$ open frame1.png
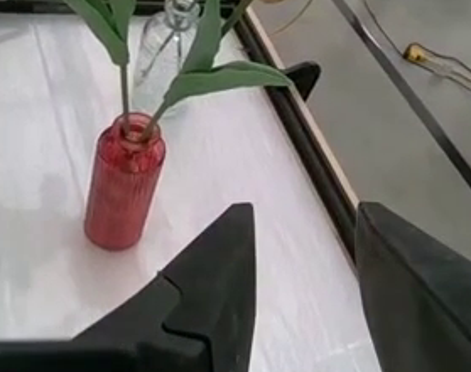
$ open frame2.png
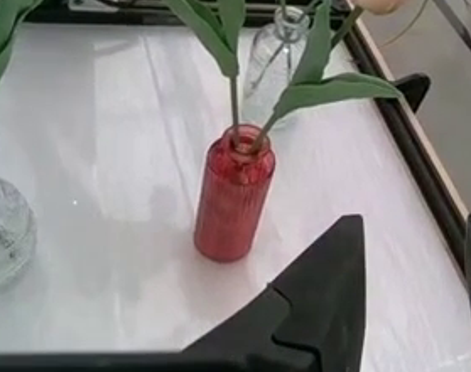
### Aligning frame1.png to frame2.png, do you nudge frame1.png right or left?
Right.

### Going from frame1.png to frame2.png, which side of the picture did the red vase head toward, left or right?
Right.

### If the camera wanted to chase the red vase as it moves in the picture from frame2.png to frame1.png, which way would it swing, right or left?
Left.

